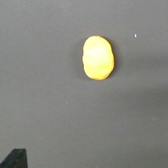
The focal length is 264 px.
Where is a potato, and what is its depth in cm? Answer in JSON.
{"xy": [99, 58], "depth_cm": 53.1}
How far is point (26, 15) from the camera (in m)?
0.556
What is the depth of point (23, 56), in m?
0.576
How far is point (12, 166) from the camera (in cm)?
13.0
